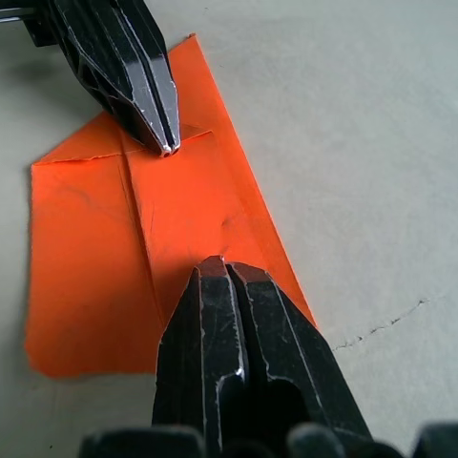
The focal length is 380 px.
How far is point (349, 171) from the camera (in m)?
0.134
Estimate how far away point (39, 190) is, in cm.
12.4
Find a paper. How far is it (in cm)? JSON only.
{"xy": [126, 218], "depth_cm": 11.8}
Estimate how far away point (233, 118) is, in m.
0.143
